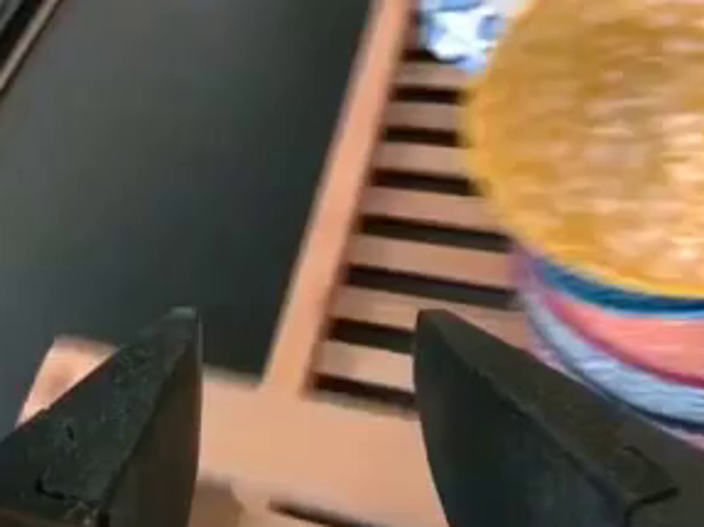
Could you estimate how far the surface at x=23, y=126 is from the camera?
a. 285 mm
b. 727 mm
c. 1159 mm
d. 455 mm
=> d. 455 mm
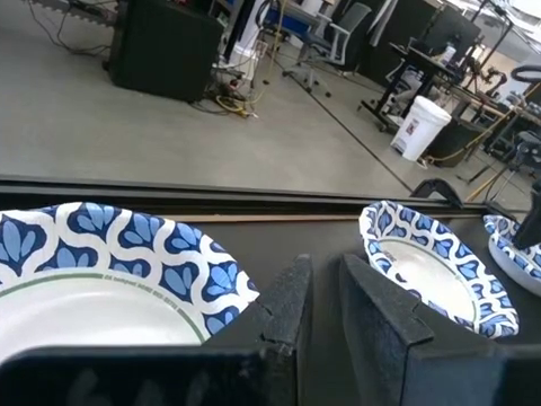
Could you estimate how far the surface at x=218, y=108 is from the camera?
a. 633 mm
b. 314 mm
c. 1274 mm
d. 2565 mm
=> d. 2565 mm
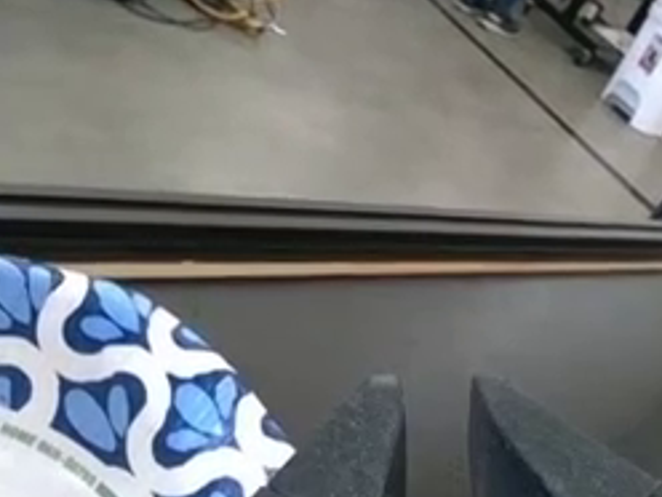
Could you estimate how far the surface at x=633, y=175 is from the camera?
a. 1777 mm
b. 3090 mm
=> b. 3090 mm
